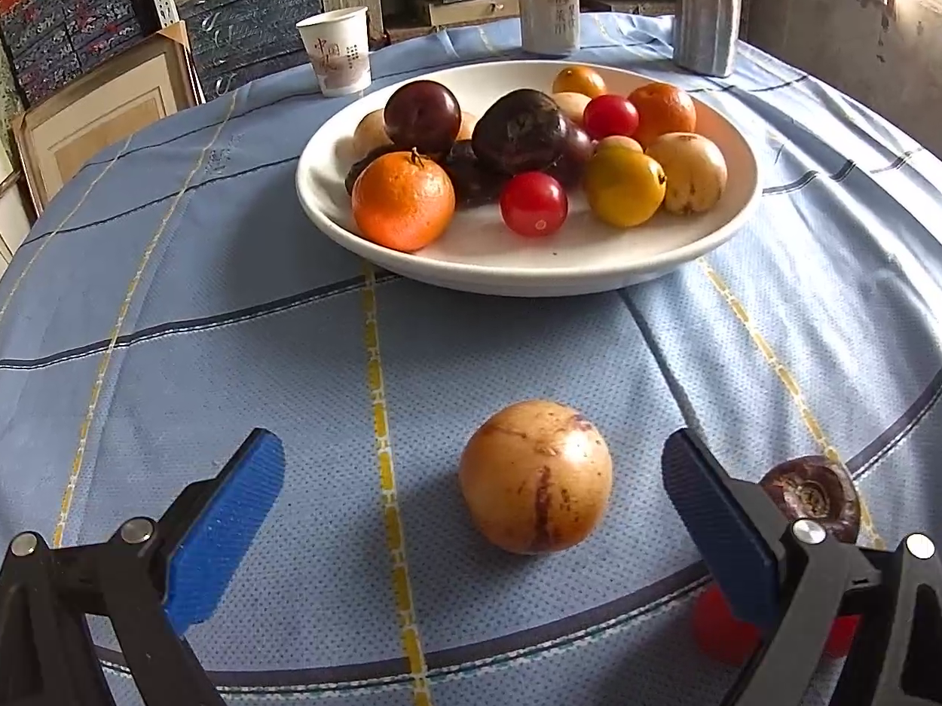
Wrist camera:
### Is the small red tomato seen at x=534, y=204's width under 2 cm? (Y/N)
N

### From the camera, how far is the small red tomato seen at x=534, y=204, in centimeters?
The depth is 20 cm.

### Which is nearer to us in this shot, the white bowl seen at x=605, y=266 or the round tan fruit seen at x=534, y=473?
That would be the round tan fruit.

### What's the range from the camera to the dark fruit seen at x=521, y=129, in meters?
Roughly 0.20 m from the viewpoint.

